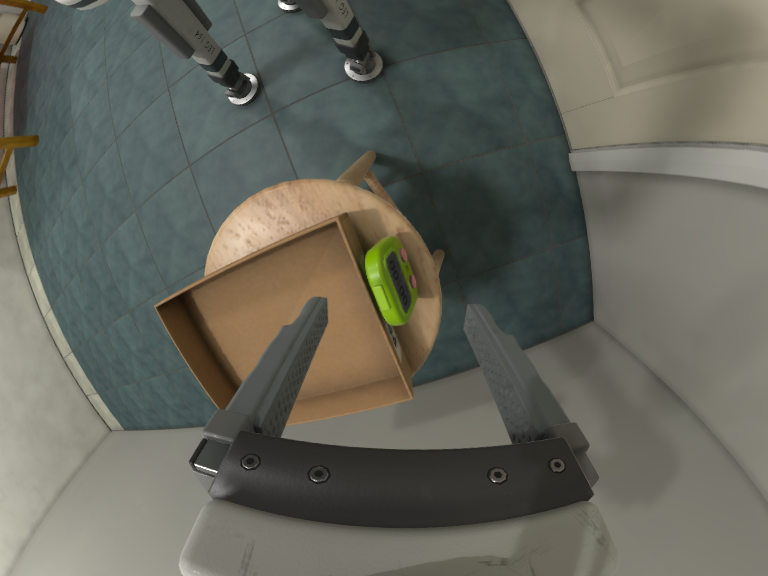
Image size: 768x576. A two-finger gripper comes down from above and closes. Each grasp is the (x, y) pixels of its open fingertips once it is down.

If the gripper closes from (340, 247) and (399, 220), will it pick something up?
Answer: No

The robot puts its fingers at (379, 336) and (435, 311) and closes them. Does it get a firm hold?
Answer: No

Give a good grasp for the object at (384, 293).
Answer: [[358, 292], [419, 268]]

